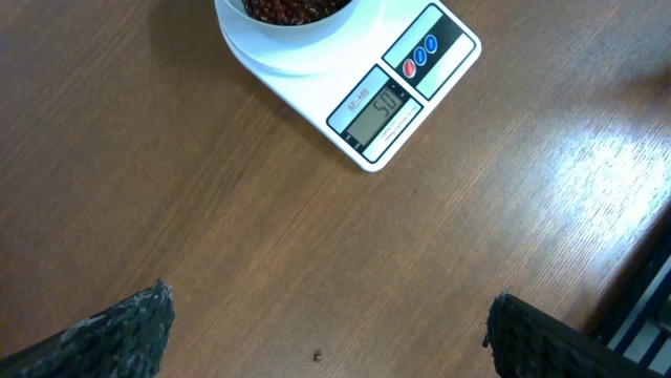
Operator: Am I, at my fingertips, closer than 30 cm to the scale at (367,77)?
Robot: Yes
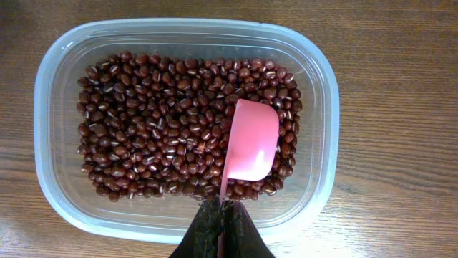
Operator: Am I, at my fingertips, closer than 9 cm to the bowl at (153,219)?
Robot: No
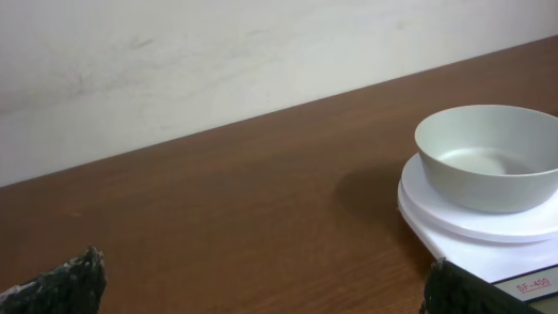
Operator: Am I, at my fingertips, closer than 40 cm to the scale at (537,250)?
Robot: Yes
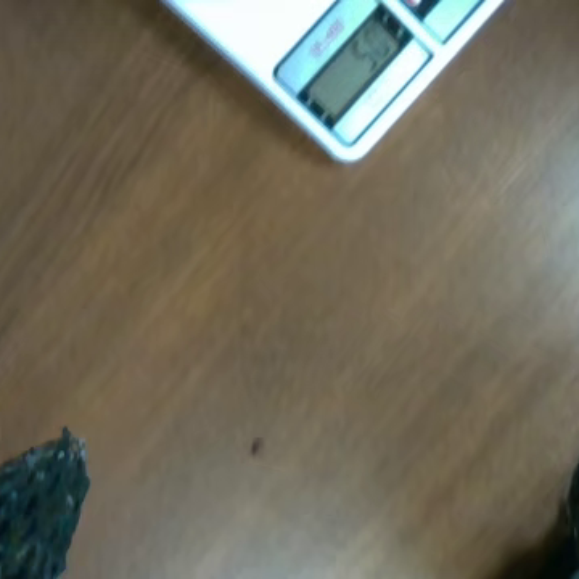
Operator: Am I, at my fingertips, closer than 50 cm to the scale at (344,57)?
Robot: Yes
